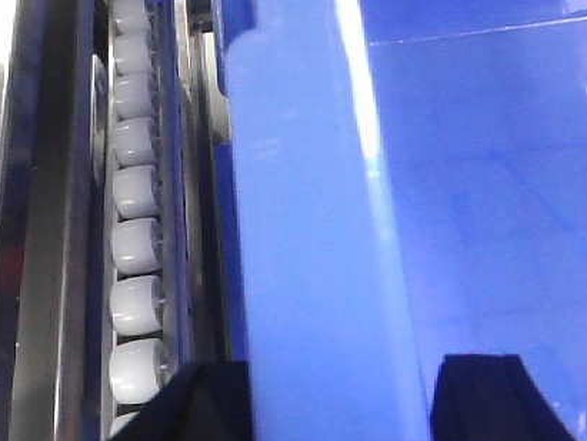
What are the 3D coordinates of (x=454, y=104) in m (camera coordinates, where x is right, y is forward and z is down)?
(0.068, 0.291, -0.049)

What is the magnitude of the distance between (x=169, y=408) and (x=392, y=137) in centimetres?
21.2

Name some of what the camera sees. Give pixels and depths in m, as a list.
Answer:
- blue bin (322,214): 0.097 m

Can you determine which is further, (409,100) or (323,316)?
(409,100)

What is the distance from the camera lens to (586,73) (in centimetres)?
29.2

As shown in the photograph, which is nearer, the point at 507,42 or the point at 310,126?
the point at 310,126

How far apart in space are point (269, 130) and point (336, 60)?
16 millimetres

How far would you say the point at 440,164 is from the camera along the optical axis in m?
0.28

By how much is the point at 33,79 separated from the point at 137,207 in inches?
4.13

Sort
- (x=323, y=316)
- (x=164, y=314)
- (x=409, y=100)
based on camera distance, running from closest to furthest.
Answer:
(x=323, y=316), (x=409, y=100), (x=164, y=314)

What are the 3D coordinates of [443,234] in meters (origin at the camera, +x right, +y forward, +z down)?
(0.059, 0.273, 0.006)

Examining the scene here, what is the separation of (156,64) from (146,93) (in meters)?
0.02

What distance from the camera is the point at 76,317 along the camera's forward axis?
385 millimetres

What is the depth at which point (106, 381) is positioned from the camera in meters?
0.39

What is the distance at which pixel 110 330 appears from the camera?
0.40 m

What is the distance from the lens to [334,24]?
110 millimetres

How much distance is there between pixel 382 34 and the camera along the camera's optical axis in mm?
303

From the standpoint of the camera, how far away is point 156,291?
40.2 cm
